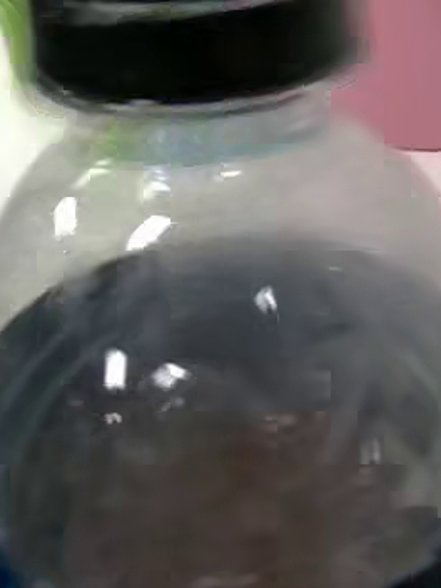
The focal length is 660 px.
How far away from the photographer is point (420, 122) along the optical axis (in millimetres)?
393

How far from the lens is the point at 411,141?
0.40m

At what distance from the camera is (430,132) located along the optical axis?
15.52 inches

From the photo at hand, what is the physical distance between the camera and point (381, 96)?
0.40 m

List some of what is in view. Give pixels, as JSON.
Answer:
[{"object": "bottle", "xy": [226, 385]}]
